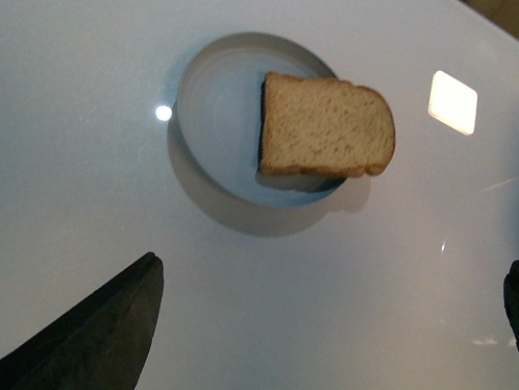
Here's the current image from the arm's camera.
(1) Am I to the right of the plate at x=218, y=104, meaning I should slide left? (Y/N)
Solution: Y
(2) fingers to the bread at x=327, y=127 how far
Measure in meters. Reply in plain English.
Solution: roughly 0.327 m
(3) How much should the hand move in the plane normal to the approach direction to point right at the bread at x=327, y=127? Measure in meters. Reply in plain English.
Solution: The gripper should go 0.026 m right and 0.092 m down.
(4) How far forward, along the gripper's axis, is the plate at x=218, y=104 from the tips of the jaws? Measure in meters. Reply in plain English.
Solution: About 0.322 m, forward only.
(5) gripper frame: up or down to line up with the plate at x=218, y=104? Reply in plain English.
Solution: For pointing at the plate at x=218, y=104, the required vertical shift in gripper coordinates is down.
